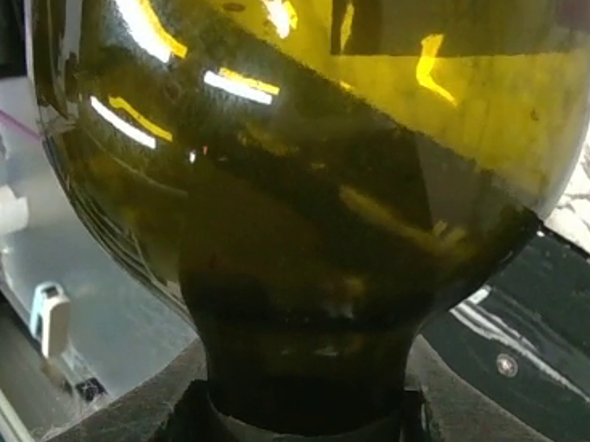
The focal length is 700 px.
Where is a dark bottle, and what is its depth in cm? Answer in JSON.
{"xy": [317, 8], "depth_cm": 6.8}
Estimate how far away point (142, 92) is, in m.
0.073
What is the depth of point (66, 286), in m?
0.825
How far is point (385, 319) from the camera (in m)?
0.084
